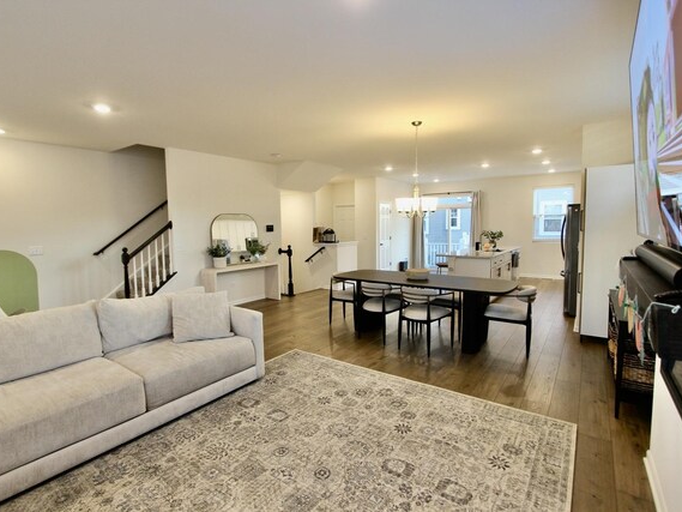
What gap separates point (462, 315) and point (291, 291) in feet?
12.7

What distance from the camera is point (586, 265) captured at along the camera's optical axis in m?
4.20

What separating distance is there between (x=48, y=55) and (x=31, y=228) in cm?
333

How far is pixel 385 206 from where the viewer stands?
9.21 meters

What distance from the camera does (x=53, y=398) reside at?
2.02m

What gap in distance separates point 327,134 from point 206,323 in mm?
2765

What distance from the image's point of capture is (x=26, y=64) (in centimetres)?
247

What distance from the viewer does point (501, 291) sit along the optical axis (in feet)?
11.9

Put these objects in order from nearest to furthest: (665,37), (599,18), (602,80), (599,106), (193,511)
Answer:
(665,37)
(193,511)
(599,18)
(602,80)
(599,106)

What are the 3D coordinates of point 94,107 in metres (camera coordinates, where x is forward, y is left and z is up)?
(3.36, 2.33, 1.40)

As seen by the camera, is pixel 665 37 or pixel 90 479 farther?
pixel 90 479

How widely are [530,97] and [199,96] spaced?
9.87ft

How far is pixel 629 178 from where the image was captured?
12.8 feet

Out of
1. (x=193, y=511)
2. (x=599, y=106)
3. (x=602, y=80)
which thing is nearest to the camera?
(x=193, y=511)

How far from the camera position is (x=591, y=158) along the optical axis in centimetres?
457

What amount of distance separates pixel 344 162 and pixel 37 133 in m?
4.42

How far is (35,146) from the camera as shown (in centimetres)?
469

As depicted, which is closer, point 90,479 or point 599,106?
point 90,479

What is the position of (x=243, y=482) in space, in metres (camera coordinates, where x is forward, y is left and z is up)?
(1.96, 0.53, -1.23)

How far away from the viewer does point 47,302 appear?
16.0 ft

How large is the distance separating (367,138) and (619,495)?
417 cm

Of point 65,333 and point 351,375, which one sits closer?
point 65,333

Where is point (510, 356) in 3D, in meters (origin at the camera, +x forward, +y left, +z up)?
(3.80, -1.74, -1.04)
